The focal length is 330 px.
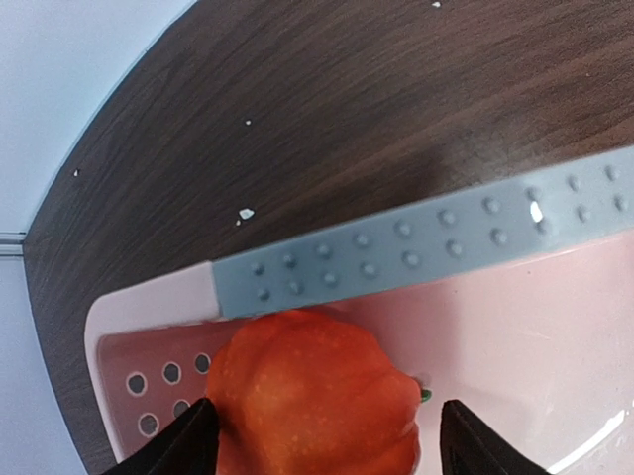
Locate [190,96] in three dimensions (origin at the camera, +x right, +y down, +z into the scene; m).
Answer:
(-0.083, -0.094, 0.181)

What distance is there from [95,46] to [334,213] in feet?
0.82

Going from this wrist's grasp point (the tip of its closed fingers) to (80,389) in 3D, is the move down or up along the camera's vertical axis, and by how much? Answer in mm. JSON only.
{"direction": "down", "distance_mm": 84}

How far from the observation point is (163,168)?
187 millimetres

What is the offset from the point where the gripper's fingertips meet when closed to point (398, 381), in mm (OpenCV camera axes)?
(21, -12, 1)

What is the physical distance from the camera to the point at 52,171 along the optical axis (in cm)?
27.5

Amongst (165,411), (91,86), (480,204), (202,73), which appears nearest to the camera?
(480,204)

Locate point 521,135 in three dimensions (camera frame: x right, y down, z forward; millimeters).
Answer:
(77, -44, 110)

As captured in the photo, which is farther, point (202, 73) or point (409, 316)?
point (202, 73)

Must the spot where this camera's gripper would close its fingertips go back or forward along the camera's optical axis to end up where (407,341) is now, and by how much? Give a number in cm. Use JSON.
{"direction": "forward", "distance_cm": 3.2}

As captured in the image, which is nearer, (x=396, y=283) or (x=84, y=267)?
(x=396, y=283)

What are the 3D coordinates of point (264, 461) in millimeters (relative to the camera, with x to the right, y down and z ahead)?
(-16, 57, 75)

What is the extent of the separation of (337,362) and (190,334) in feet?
0.19

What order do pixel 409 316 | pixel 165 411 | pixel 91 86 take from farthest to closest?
pixel 91 86
pixel 409 316
pixel 165 411

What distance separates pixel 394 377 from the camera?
96 millimetres

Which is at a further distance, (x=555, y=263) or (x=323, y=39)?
(x=323, y=39)

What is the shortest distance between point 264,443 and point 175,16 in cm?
27.8

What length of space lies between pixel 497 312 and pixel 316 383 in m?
0.07

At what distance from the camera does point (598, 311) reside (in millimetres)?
95

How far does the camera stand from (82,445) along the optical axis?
0.26 m

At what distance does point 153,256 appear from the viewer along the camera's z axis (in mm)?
189

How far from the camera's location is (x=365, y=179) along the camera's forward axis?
0.447 feet

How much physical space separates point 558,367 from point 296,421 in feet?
0.33

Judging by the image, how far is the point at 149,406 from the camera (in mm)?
94

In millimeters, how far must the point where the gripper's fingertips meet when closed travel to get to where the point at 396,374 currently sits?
25

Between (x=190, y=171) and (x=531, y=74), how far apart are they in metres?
0.18

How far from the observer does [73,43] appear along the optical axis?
18.0 centimetres
